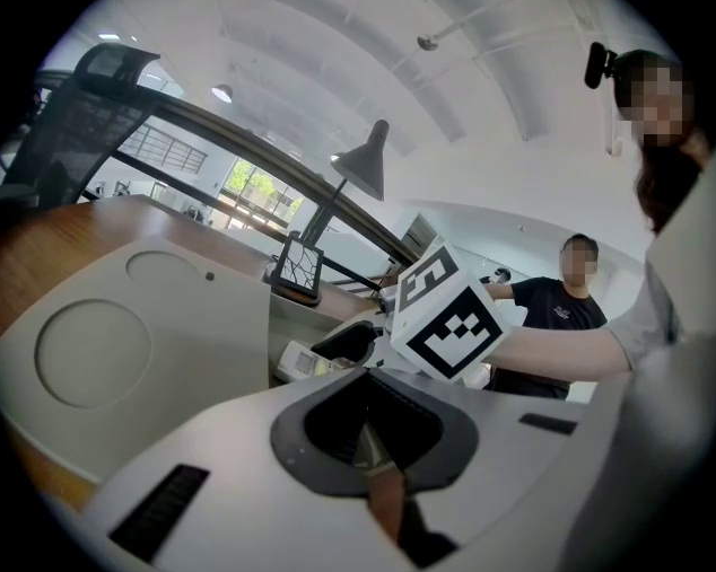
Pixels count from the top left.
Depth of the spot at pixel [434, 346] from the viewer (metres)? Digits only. 0.10
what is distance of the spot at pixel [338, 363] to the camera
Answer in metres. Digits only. 0.20
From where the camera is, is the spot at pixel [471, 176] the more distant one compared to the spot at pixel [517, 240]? no
